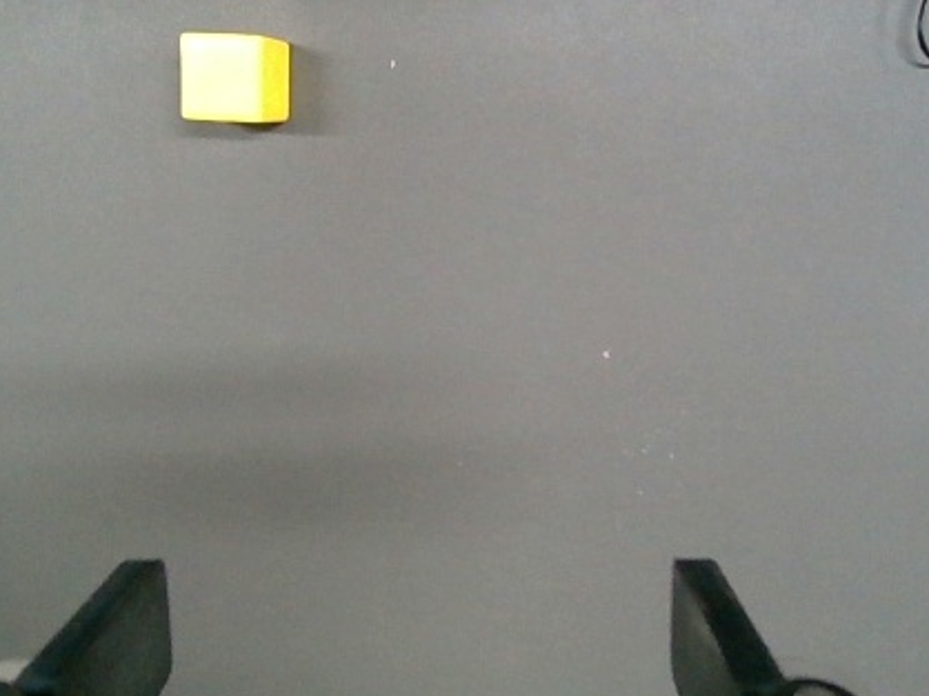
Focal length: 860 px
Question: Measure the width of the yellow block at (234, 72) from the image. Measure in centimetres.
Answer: 6.3 cm.

